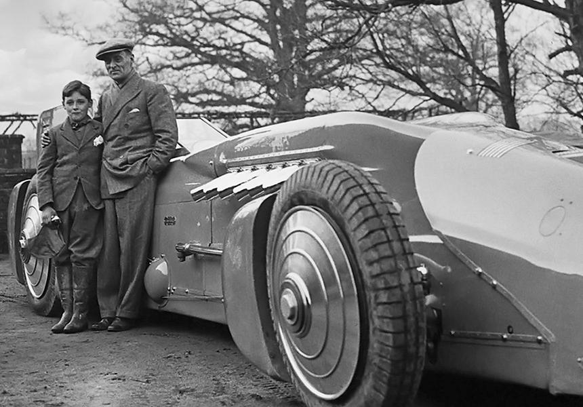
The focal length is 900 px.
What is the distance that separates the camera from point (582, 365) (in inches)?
102

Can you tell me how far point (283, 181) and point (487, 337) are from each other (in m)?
1.18

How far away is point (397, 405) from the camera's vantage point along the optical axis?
278cm

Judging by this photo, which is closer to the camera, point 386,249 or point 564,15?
point 386,249

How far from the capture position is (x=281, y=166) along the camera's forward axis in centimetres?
397

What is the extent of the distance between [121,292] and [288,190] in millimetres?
2587

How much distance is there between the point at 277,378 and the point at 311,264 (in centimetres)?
57

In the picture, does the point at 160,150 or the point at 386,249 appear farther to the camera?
the point at 160,150

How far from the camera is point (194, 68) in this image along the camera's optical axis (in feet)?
70.4

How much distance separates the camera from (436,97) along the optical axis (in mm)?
14242

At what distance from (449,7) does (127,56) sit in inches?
359

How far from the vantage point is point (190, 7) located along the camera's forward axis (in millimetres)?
21219

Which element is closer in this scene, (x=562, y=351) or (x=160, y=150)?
(x=562, y=351)

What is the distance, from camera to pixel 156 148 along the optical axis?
545 cm

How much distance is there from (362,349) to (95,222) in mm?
3118

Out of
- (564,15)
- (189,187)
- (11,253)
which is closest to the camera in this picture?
(189,187)

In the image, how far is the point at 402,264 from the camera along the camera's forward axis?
110 inches

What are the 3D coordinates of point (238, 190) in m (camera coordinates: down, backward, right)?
(-0.06, -4.03, -0.24)

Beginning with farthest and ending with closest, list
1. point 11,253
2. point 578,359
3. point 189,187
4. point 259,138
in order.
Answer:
point 11,253 > point 189,187 > point 259,138 > point 578,359

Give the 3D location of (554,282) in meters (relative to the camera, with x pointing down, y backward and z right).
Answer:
(0.24, -2.69, 0.79)

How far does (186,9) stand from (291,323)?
62.1 ft

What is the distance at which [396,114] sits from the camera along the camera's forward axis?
49.5ft

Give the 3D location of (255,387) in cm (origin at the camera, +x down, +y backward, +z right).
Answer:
(78, -380, -15)
